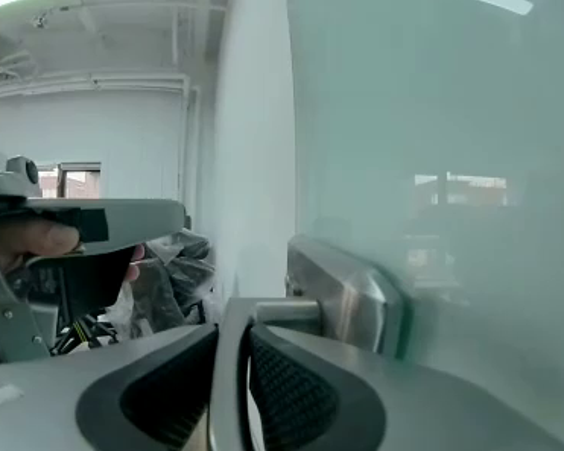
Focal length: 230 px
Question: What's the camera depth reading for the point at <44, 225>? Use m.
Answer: 0.08

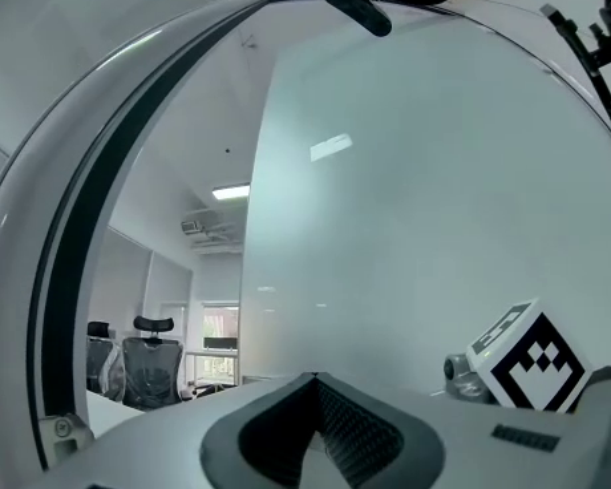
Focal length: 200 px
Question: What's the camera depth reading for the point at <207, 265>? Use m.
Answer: 4.54

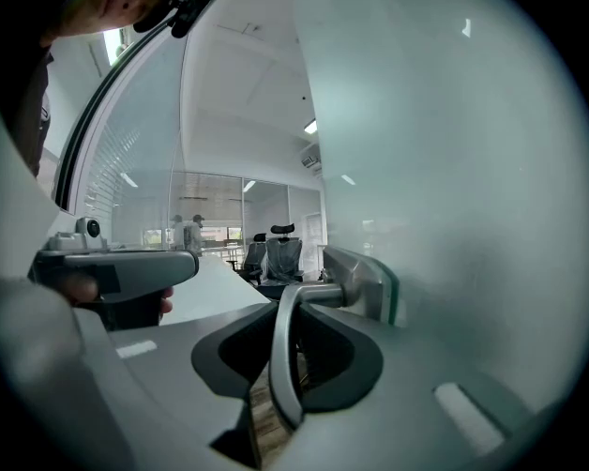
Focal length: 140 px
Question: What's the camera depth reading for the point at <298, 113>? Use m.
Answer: 2.65

